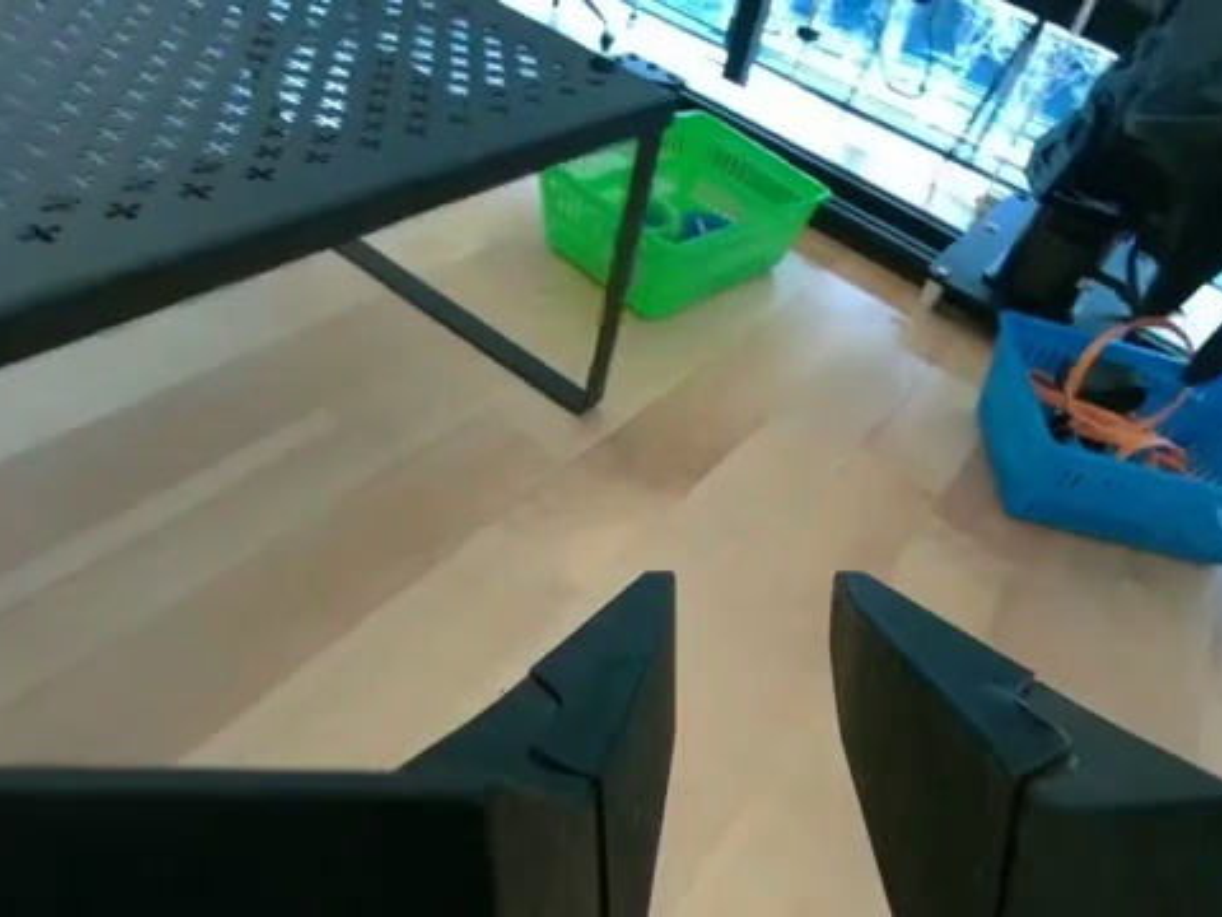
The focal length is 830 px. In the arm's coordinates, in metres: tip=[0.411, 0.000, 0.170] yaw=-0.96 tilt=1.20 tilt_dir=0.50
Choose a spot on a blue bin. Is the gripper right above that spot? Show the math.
Blue bin: at (1207, 518)
Going straight down, the gripper lands: below the image
Gap right in the image ≈ 0.293 m
Gap up in the image ≈ 0.209 m
Image right, in the arm's axes = (cos(yaw), sin(yaw)) = (cos(-0.96), sin(-0.96)) = (0.574, -0.819)
Image up, in the arm's axes = (-sin(yaw), cos(yaw)) = (0.819, 0.574)
Move = gap right × image right + gap up × image up = 0.293 × (0.574, -0.819) + 0.209 × (0.819, 0.574) = (0.339, -0.120) m
Goal = tip + move = (0.411, 0.000) + (0.339, -0.120) = (0.750, -0.120) m
Length of the move = √(0.339² + (-0.120)²) = 0.360 m
Lined up (within 0.02 m)? 0.360 ≥ 0.02, so no
